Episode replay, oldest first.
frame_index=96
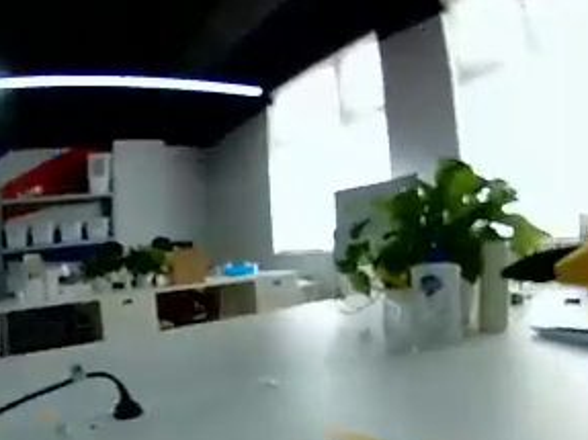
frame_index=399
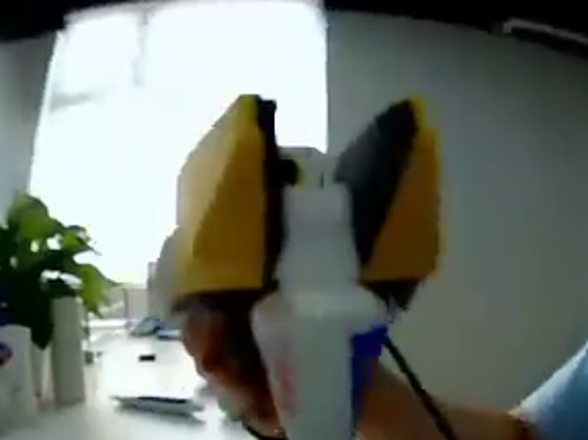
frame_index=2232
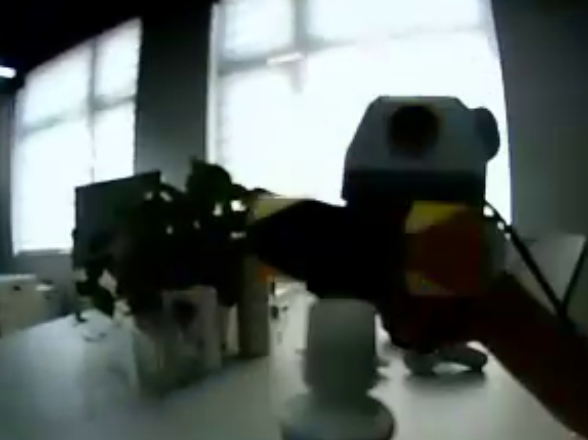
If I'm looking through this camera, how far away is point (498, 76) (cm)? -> 206 cm
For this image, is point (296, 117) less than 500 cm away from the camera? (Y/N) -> Y
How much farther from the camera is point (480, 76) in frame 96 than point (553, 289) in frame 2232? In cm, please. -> 164 cm
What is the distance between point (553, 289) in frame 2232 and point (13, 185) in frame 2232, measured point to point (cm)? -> 427 cm
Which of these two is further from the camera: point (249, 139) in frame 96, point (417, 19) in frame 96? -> point (249, 139) in frame 96
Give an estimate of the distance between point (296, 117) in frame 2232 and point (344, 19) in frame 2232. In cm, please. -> 69 cm
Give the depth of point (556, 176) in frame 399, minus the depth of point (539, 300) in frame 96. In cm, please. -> 137 cm
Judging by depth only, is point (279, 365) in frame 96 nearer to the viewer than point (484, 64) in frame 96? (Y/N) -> Y
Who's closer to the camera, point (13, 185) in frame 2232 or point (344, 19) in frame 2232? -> point (344, 19) in frame 2232
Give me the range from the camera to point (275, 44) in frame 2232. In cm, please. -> 257 cm
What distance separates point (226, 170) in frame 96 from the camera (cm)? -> 536 cm
